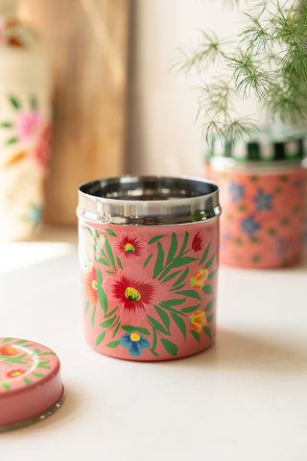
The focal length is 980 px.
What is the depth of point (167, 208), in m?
0.65
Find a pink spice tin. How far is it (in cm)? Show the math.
Pixel: (148, 265)
Edges: (148, 177), (150, 359)
Span in pixels = √((150 - 148)² + (359 - 177)²) = 182 px
Physical span ≈ 12.3 cm
Distance = focal length × physical span / span in pixels = 980 × 12.3 / 182 = 66.2 cm
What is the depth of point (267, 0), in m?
0.71
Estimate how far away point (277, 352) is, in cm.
70.0
